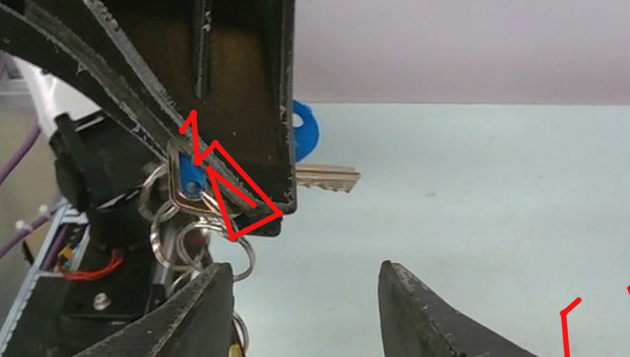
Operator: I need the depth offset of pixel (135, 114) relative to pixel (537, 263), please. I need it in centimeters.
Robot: -38.3 cm.
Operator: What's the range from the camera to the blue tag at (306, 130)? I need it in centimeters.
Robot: 16.4 cm.
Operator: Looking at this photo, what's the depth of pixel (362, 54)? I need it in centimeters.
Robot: 76.5 cm.
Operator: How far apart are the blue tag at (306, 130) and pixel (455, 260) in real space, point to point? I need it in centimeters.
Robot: 40.4 cm.
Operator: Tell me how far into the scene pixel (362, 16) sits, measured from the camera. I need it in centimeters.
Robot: 73.0 cm.
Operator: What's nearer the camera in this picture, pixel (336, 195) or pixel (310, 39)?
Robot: Pixel (336, 195).
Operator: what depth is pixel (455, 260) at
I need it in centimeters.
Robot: 53.3 cm.
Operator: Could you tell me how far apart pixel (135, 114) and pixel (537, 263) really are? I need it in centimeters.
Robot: 47.2 cm.
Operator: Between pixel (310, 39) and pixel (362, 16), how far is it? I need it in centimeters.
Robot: 7.5 cm.
